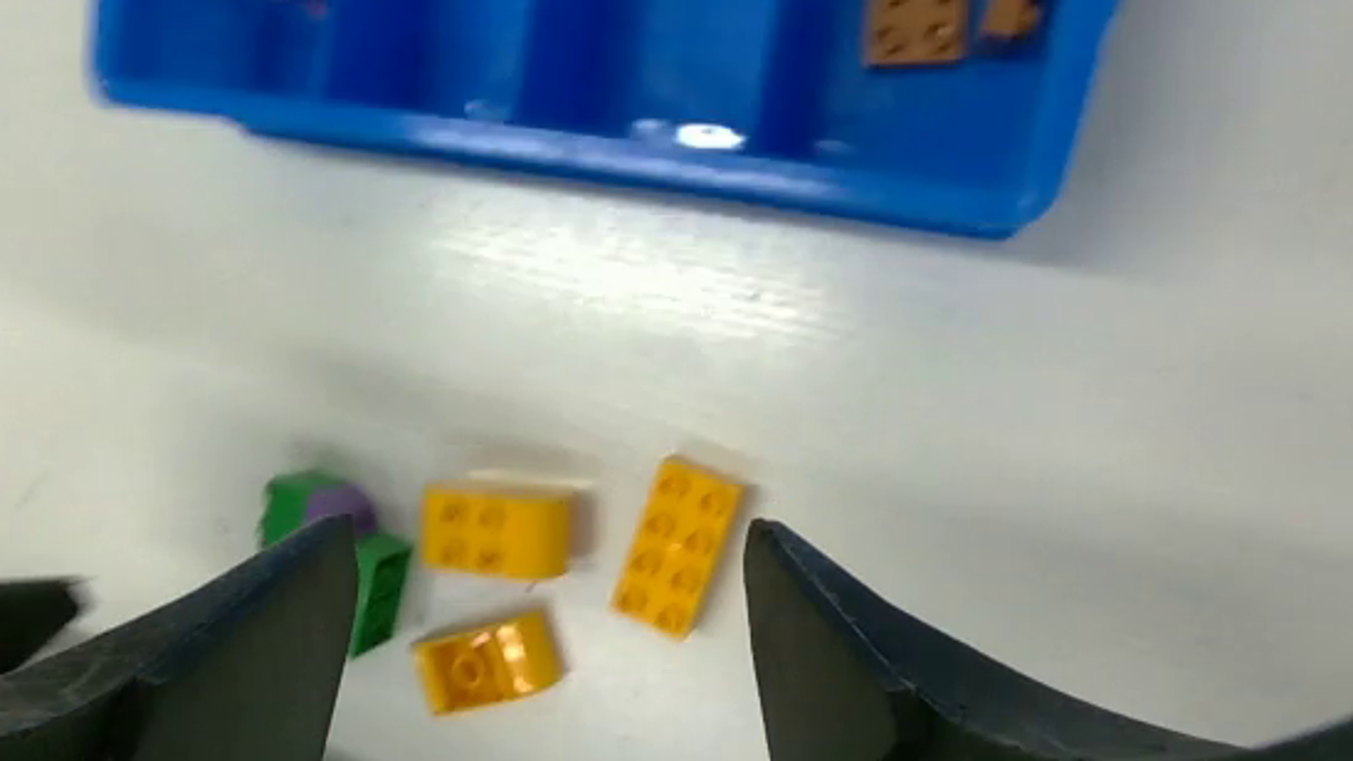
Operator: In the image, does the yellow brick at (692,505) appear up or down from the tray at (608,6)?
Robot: Down
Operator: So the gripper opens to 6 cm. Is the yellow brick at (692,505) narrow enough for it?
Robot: Yes
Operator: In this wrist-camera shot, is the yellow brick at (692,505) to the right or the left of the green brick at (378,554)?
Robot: Right
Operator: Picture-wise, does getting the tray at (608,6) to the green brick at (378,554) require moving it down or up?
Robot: Down
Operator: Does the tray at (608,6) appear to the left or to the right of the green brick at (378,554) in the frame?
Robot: Right
